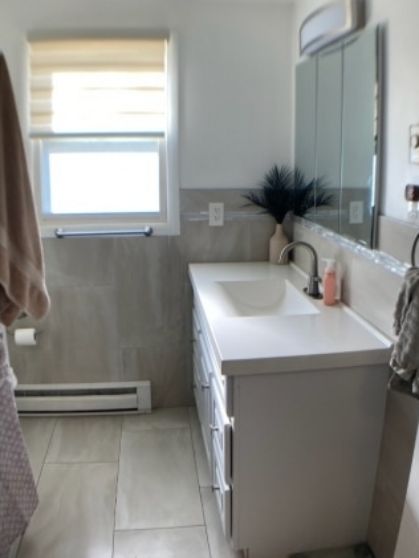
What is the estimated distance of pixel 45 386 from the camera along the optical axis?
2862 mm

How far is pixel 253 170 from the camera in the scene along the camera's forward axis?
2693 mm

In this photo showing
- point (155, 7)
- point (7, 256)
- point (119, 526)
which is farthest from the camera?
point (155, 7)

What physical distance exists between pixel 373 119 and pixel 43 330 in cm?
199

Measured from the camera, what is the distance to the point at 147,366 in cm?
289

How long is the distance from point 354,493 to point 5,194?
155 cm

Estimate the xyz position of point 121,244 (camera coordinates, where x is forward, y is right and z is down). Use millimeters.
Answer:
(2722, -464, -184)

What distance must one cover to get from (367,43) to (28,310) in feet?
4.82

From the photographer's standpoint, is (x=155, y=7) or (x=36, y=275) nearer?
(x=36, y=275)

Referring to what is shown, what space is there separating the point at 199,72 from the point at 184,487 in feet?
6.51

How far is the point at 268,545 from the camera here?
1830mm

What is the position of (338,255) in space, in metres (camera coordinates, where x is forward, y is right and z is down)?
(2.07, 0.53, -0.10)

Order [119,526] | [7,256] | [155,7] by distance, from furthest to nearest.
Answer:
[155,7], [119,526], [7,256]

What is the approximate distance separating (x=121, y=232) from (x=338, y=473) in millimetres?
1597

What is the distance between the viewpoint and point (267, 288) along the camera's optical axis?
2422 millimetres

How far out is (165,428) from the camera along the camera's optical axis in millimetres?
2749

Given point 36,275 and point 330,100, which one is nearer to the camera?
point 36,275

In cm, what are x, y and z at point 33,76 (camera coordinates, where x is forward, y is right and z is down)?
(255, -88, -102)

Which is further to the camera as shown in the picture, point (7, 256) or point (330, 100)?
point (330, 100)

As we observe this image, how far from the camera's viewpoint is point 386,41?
1.63 m

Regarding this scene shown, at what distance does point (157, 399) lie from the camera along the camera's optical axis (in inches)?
116

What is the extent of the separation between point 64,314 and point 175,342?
0.62 m

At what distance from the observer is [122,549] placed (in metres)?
1.95
